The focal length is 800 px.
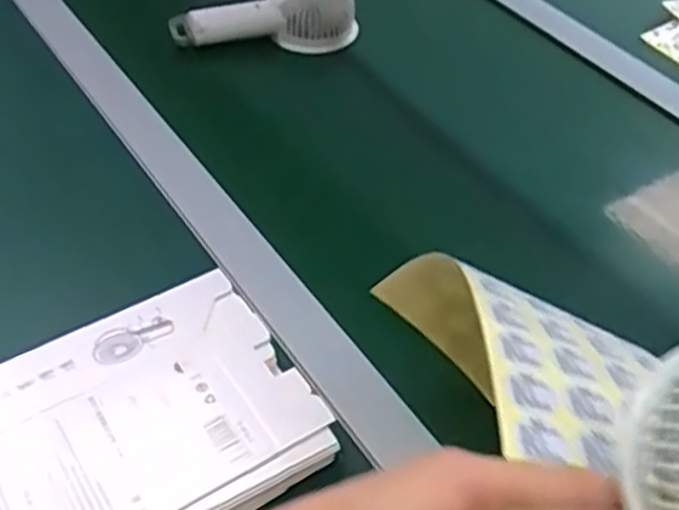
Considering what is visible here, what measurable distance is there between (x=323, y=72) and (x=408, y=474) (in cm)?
57.6

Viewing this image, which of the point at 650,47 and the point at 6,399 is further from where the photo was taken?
the point at 650,47

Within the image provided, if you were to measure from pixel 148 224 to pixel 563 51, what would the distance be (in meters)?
0.797

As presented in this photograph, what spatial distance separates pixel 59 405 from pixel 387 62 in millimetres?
486

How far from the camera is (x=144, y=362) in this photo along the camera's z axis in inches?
18.68

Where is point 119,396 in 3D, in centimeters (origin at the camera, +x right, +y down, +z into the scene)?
(-12.8, 8.2, 45.8)

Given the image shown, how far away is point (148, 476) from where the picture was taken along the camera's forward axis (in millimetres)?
425

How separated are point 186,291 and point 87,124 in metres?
0.727

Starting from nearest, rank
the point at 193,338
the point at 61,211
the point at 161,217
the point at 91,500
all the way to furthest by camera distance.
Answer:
the point at 91,500, the point at 193,338, the point at 61,211, the point at 161,217

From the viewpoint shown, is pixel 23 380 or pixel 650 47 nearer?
pixel 23 380

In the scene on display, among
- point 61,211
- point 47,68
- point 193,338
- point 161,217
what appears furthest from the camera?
point 161,217

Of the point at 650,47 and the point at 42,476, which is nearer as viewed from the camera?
the point at 42,476

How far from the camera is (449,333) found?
19.78 inches

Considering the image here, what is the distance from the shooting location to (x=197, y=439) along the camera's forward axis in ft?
1.438

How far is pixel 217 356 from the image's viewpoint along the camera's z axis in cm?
47.5

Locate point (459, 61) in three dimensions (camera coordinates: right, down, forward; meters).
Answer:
(0.120, -0.193, 0.805)

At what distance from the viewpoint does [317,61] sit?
0.778 metres

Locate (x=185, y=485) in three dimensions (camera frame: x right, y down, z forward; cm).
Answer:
(-8.3, 12.4, 42.4)

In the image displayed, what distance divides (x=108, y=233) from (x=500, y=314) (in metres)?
1.046

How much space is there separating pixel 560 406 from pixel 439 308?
168mm

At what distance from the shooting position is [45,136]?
1120mm

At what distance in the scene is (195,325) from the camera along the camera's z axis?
494 millimetres

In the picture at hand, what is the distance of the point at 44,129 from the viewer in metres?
1.107
